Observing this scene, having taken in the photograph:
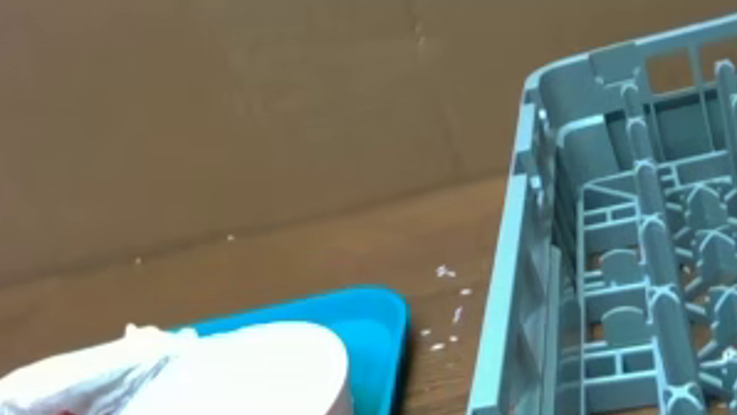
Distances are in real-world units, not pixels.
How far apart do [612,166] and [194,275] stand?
356 mm

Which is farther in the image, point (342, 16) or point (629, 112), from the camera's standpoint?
point (342, 16)

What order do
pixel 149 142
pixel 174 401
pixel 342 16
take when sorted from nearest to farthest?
pixel 174 401 → pixel 342 16 → pixel 149 142

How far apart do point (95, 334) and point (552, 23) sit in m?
0.418

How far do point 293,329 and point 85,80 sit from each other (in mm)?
357

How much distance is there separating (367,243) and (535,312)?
315mm

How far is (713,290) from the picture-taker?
1.275ft

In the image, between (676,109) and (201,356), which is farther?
(676,109)

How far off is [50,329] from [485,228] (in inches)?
14.64

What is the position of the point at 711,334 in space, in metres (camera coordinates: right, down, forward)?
(0.161, 0.060, 0.361)

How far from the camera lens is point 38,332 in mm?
689

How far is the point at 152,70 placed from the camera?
65.9 cm

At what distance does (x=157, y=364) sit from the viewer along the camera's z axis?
1.577 feet

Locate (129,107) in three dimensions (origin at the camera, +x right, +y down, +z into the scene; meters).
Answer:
(-0.192, -0.082, 0.681)

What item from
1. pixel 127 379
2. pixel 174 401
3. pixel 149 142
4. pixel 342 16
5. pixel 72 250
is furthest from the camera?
pixel 72 250

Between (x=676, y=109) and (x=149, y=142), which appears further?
(x=149, y=142)

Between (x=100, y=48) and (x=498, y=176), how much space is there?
0.331 meters

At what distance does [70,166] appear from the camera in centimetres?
72.6

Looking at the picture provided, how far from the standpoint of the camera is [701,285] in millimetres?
393

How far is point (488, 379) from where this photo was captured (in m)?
0.247

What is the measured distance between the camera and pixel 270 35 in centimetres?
62.0

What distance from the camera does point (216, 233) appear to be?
2.375ft

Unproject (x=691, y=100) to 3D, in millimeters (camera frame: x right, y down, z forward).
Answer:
(204, -68, 487)
